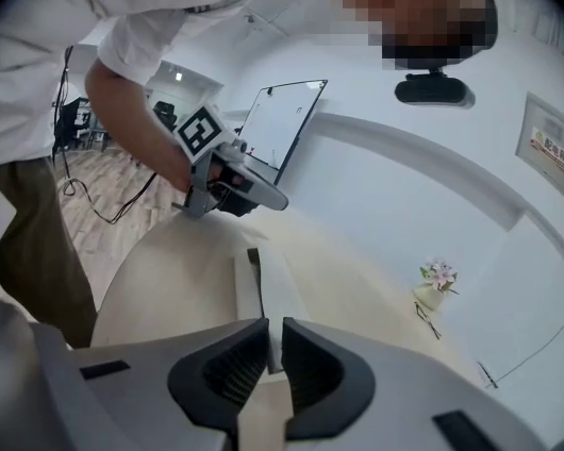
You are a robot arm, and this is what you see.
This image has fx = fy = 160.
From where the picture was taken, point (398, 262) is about 95 centimetres away.
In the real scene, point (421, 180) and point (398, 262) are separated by 59 centimetres, point to point.
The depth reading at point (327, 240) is 53 centimetres.
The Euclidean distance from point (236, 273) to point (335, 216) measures 128 centimetres.
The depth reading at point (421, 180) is 88 centimetres.
